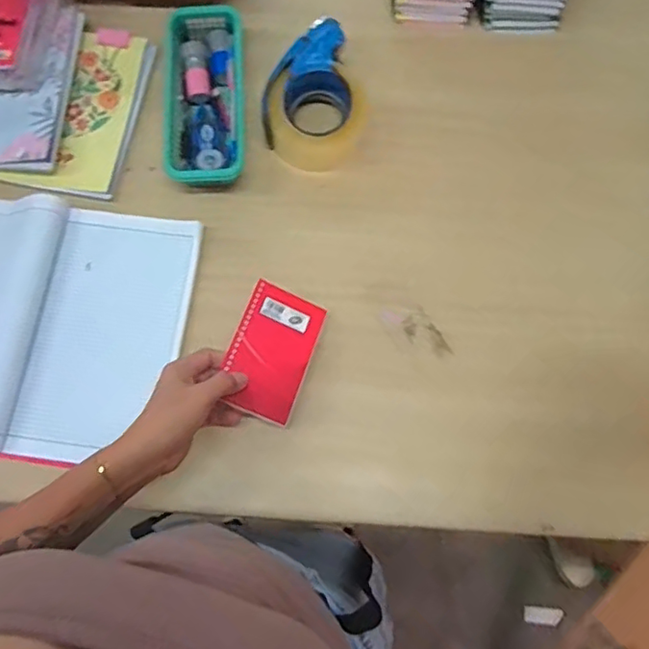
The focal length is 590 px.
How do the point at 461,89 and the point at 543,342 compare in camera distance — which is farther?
the point at 461,89

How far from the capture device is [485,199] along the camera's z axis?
686 mm

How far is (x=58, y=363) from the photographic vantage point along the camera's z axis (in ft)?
1.999

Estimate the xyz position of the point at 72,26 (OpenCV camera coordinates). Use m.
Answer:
(-0.312, -0.369, 0.698)

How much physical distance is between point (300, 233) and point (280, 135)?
0.119 metres

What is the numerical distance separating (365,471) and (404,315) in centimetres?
17.1

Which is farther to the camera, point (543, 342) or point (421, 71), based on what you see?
point (421, 71)

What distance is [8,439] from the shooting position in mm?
587

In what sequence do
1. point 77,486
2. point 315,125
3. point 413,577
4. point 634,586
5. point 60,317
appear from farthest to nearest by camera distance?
point 413,577, point 315,125, point 60,317, point 77,486, point 634,586

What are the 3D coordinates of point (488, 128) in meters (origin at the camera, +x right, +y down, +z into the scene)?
(0.204, -0.244, 0.734)

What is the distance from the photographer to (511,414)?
614 millimetres

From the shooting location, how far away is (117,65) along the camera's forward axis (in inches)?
27.69

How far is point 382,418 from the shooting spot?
618 millimetres

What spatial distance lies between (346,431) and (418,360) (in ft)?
0.356

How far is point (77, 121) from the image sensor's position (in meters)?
0.689

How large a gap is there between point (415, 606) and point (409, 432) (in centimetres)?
97.2

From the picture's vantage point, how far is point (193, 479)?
59.8cm

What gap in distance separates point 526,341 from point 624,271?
15.4cm

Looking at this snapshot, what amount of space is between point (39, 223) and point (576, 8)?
2.391 feet

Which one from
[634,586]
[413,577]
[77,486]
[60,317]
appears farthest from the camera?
[413,577]

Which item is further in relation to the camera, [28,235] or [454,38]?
[454,38]

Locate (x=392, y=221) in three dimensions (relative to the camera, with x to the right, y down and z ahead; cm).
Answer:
(7.7, -11.8, 67.1)

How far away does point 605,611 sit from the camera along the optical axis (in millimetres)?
382
